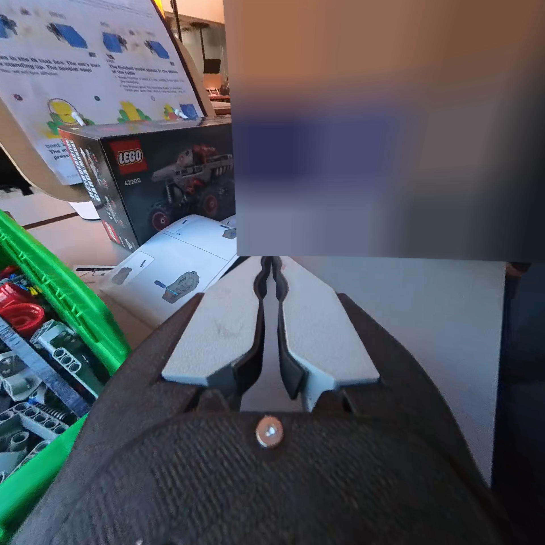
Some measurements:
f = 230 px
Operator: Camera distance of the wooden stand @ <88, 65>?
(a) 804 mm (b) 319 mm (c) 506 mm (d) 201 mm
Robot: (b) 319 mm
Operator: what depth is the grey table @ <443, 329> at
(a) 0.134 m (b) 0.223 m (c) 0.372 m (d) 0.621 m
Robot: (b) 0.223 m
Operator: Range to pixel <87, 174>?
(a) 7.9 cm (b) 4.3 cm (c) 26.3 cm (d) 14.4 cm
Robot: (c) 26.3 cm
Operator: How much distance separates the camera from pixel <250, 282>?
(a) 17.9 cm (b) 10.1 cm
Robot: (b) 10.1 cm
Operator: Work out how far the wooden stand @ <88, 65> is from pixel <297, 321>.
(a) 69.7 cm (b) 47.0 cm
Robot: (b) 47.0 cm
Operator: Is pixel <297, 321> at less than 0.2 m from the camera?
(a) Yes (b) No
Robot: (a) Yes
